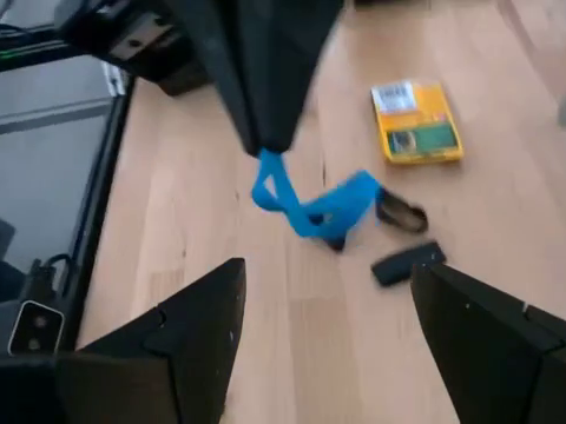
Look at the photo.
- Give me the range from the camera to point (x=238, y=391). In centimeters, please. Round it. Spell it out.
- Twenty-nine centimetres.
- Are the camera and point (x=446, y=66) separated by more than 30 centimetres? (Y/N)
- Y.
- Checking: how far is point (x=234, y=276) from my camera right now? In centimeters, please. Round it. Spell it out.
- Nine centimetres.
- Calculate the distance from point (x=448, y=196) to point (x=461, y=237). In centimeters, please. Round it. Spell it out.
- Four centimetres.
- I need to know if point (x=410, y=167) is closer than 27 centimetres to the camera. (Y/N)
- N.
